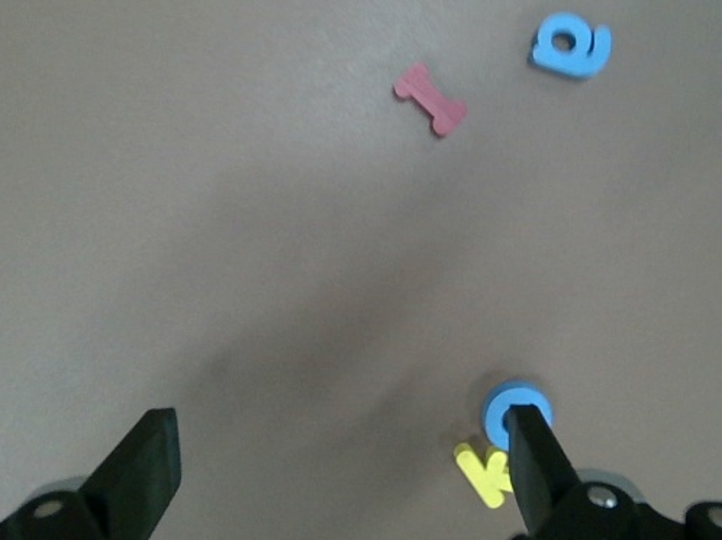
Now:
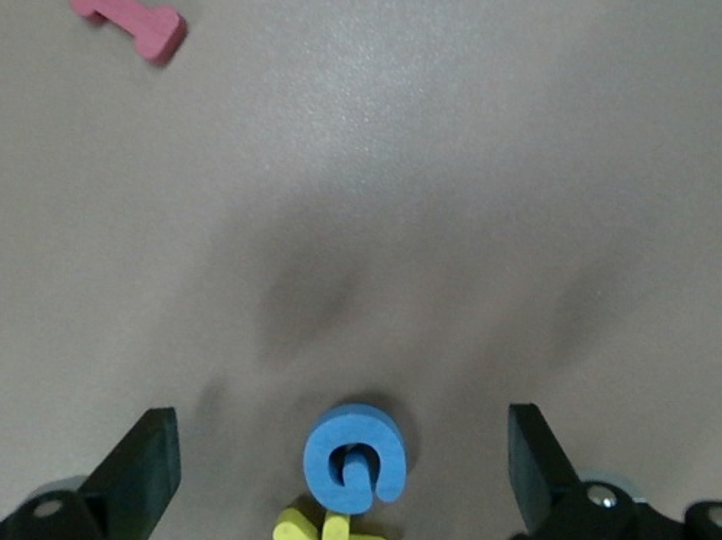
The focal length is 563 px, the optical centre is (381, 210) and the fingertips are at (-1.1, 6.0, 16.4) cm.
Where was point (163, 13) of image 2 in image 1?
[456, 106]
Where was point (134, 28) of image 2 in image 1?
[434, 111]
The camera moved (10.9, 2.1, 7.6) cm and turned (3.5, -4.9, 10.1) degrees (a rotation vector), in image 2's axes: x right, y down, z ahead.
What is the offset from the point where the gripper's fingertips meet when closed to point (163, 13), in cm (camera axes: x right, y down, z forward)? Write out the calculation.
In image 1: (456, 106)
Lens distortion: small
With the camera's turn undone = (456, 106) rotated by (-3.5, 4.9, -10.1) degrees = (488, 124)
Shift in x = 488 - 163 = 325 px
Pixels from centre = 488 - 381 = 107 px
Depth = (focal length * move right - pixels from centre * move ahead) / shift = (563 * 10.9 - 107 * 7.6) / 325 = (6136.7 - 813.2) / 325 = 5323.5 / 325 = 16.4 cm
Right of the camera = (x - centre x) * depth / focal length = (163 - 381) * 16.4 / 563 = -6.4 cm
Down from the camera = (y - centre y) * depth / focal length = (13 - 210) * 16.4 / 563 = -5.7 cm
From the fingertips = (right, down, depth) - fingertips = (-6.4, -5.7, 16.4) - (-1.1, 6.0, 16.4) = (-5.3, -11.7, 0.0) cm
Between the fingers? no
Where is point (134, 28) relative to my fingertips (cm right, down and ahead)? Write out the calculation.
In image 1: (434, 111)
Lens distortion: small
With the camera's turn undone = (434, 111) rotated by (-3.5, 4.9, -10.1) degrees = (467, 133)
Shift in x = 467 - 134 = 333 px
Pixels from centre = 467 - 381 = 86 px
Depth = (focal length * move right - pixels from centre * move ahead) / shift = (563 * 10.9 - 86 * 7.6) / 333 = (6136.7 - 653.6) / 333 = 5483.1 / 333 = 16.5 cm
Right of the camera = (x - centre x) * depth / focal length = (134 - 381) * 16.5 / 563 = -7.2 cm
Down from the camera = (y - centre y) * depth / focal length = (28 - 210) * 16.5 / 563 = -5.3 cm
From the fingertips = (right, down, depth) - fingertips = (-7.2, -5.3, 16.5) - (-1.1, 6.0, 16.4) = (-6.1, -11.3, 0.1) cm
Between the fingers? no
